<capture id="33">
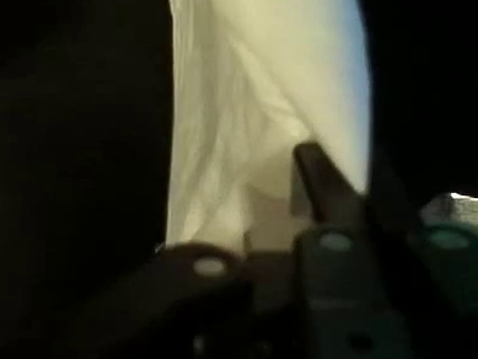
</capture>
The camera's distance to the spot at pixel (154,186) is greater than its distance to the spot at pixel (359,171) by 0.422 m.
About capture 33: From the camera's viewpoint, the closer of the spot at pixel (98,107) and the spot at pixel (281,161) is the spot at pixel (281,161).
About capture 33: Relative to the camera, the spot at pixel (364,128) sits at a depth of 0.169 m.
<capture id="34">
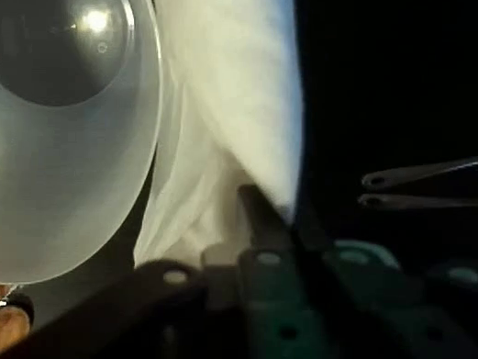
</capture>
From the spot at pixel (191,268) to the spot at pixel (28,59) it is 0.586 m.
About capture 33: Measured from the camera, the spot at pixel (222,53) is 0.175 m away.
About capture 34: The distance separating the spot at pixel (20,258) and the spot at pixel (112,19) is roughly 0.328 m.
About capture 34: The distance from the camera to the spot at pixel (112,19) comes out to 0.656 m.
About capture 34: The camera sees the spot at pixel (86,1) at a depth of 0.647 m.
